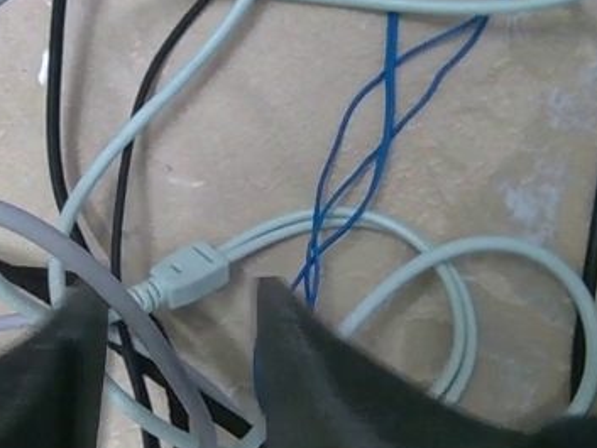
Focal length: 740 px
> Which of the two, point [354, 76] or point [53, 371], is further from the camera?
That's point [354, 76].
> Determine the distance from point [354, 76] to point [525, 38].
Looks like 4.5 cm.
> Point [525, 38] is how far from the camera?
20.2 cm.
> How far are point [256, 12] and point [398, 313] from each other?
It comes to 9.0 cm.
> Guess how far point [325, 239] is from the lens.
I'd estimate 20.0 cm.
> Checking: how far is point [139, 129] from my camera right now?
Point [139, 129] sits about 19.0 cm away.
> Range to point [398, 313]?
I'd say 20.4 cm.
